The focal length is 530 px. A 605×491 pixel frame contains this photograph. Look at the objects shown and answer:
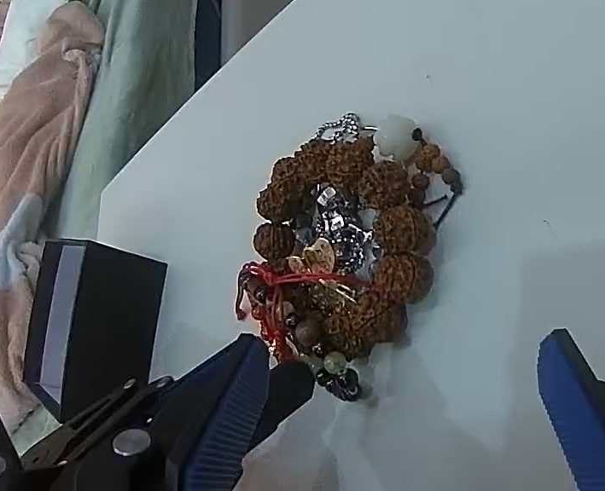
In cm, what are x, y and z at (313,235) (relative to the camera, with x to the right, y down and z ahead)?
(0.5, -0.4, 22.0)

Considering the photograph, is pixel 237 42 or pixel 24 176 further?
pixel 237 42

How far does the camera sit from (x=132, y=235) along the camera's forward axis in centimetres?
39.9

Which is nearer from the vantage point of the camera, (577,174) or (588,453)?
(588,453)

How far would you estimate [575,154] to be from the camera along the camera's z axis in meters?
0.15

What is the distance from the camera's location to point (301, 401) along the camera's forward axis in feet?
0.63

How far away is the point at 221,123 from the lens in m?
0.34

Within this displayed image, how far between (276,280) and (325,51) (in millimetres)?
132

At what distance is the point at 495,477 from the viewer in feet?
0.50

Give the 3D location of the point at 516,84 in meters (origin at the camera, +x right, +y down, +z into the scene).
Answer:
(0.079, -0.060, 0.177)

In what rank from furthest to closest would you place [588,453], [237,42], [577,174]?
[237,42]
[577,174]
[588,453]

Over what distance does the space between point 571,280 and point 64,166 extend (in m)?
0.61

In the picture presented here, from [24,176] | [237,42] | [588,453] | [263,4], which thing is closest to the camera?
[588,453]

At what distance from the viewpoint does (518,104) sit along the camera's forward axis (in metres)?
0.18

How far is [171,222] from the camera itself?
0.35 metres

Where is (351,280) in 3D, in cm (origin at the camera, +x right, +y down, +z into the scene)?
(1.8, 1.3, 20.1)

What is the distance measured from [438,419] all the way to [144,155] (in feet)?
1.08

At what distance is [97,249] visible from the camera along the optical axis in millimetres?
309

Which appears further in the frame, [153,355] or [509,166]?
[153,355]

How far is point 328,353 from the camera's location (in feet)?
0.66

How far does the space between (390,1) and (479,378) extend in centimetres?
18.6

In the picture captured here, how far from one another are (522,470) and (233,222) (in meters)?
0.20

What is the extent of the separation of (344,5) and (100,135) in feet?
1.26
